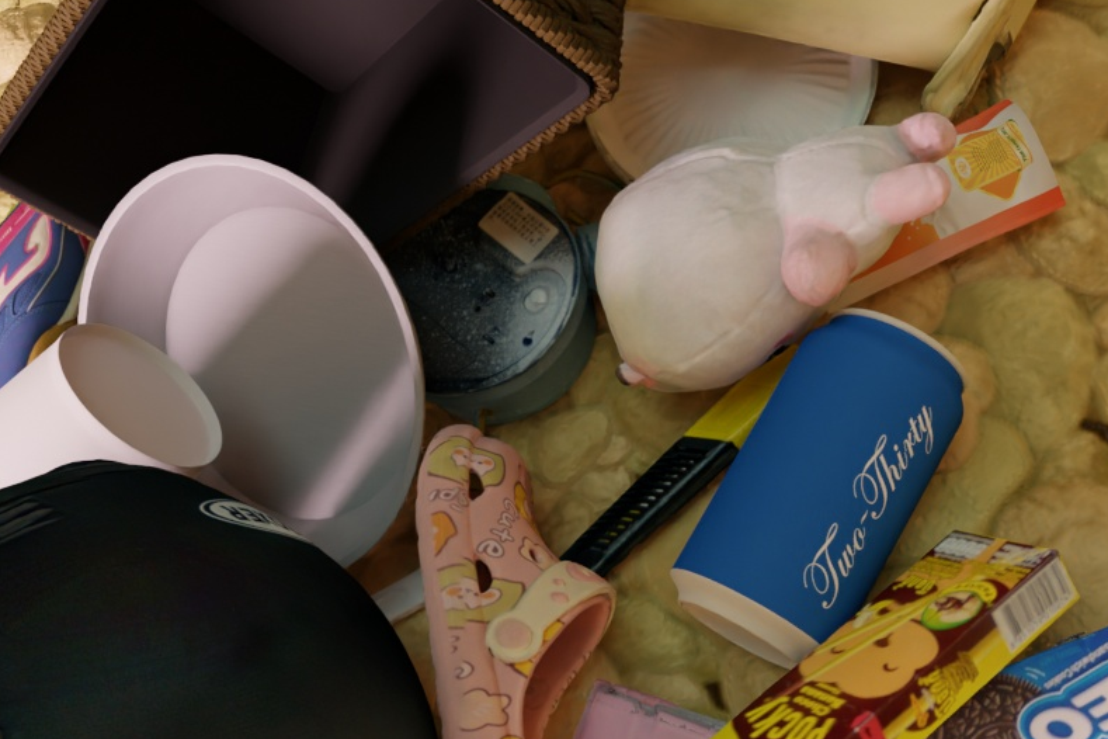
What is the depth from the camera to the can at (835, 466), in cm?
56.2
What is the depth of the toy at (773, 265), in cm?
58.3
